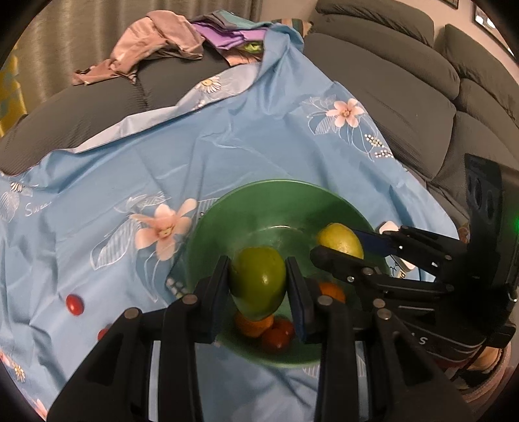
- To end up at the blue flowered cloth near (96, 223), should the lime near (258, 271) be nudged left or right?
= left
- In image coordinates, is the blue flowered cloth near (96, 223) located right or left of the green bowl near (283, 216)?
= left
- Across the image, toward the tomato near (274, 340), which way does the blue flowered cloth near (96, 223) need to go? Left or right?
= right
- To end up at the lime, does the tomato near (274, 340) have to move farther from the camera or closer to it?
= closer
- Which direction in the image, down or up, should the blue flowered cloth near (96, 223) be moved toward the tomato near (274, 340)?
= down
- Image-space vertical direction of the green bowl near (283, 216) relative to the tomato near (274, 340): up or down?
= up
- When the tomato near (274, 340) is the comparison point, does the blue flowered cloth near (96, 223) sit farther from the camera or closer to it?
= farther
